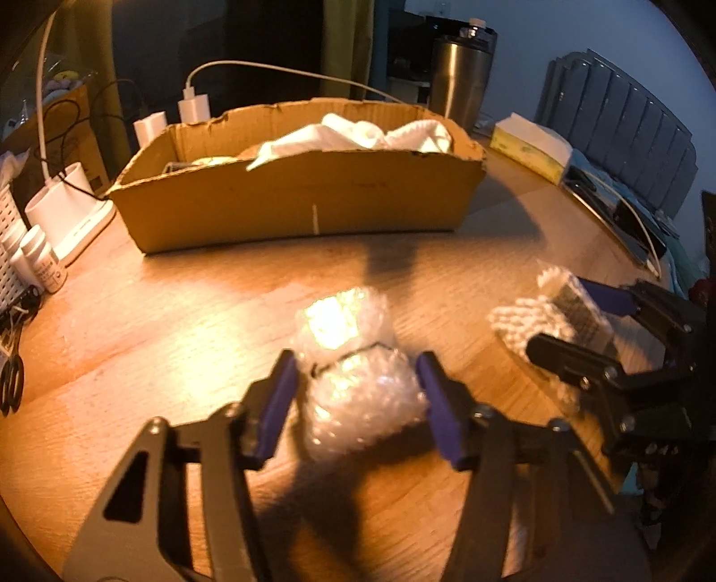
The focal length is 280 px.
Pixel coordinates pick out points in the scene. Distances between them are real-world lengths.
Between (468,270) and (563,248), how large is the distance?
128 mm

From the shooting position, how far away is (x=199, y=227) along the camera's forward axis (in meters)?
0.16

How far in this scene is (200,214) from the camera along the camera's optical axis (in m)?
0.15

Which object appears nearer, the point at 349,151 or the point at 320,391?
the point at 320,391

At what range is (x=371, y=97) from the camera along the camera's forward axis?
849mm

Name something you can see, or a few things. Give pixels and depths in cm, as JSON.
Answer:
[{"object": "bubble wrap", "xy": [354, 372], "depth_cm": 9.6}]

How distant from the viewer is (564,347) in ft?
0.33

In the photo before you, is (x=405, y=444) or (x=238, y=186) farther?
(x=238, y=186)

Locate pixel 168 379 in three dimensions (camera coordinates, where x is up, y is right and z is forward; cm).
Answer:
(-4.9, -10.1, 11.6)

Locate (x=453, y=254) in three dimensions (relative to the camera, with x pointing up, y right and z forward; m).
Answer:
(0.025, 0.071, 0.189)

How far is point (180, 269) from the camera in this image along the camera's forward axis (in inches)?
6.52

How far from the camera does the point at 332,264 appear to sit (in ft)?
0.58

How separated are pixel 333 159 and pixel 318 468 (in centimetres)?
15.2

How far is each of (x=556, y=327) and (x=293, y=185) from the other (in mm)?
167

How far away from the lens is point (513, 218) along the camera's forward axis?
228 millimetres

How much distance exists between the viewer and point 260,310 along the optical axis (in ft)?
0.49

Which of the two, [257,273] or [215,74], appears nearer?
[257,273]

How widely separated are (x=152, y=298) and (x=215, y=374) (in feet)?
0.26
